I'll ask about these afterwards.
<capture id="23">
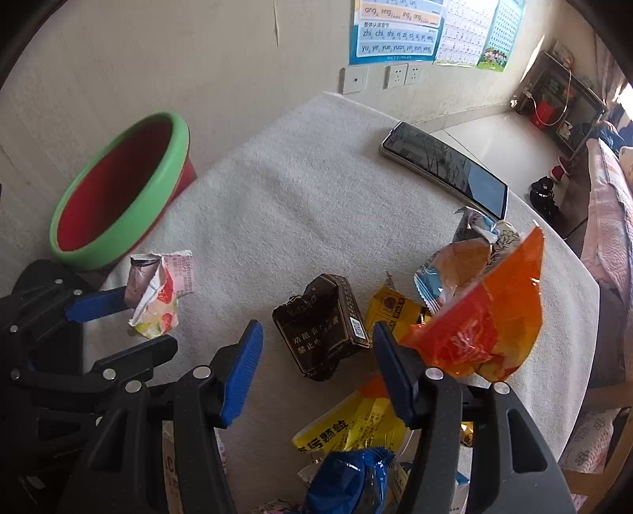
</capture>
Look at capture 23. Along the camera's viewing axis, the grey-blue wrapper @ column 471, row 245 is 13.2 centimeters out.
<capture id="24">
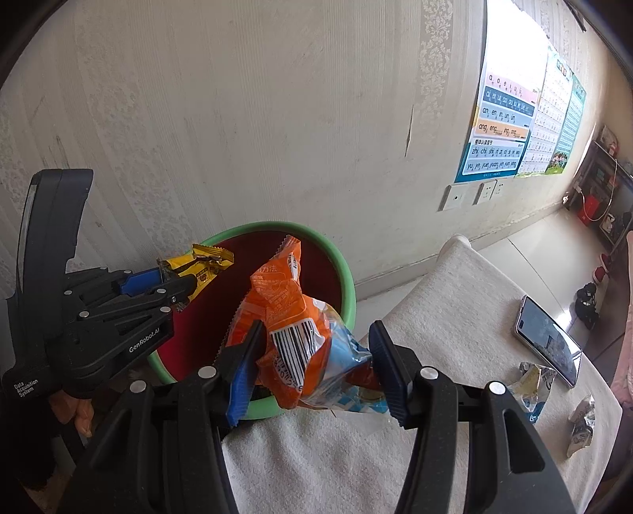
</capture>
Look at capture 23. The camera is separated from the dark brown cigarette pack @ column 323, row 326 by 14.4 centimeters.
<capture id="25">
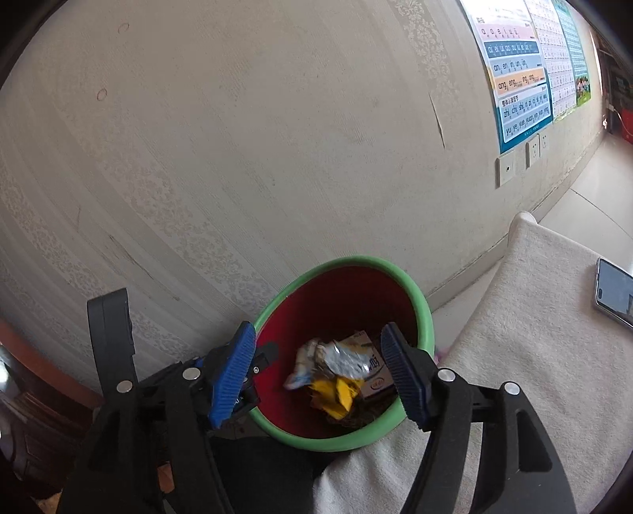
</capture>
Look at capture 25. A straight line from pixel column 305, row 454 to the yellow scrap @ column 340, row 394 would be 11.0 centimeters long.
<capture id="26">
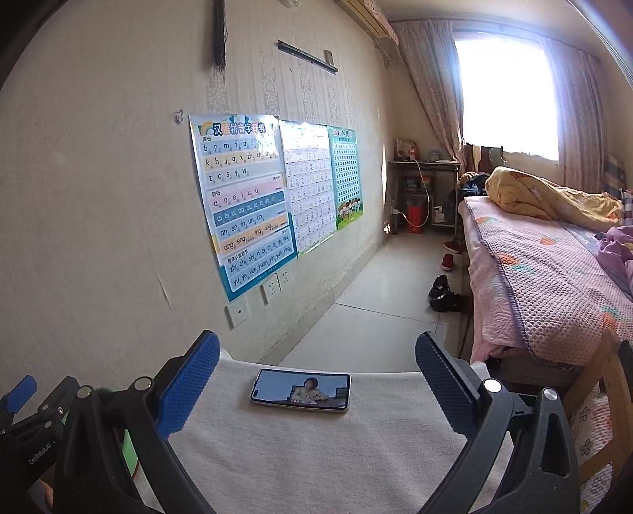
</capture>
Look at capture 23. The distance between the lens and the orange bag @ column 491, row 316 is 8.4 centimeters.
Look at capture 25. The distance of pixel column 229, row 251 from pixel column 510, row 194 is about 74.3 centimeters.
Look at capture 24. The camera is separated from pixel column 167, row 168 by 29.1 centimeters.
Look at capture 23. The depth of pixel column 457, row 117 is 91.9 centimeters.
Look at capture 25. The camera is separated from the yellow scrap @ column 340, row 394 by 30.3 centimeters.
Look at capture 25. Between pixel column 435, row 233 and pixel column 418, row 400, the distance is 51.8 centimeters.
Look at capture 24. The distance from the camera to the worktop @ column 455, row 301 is 26.8 centimeters.
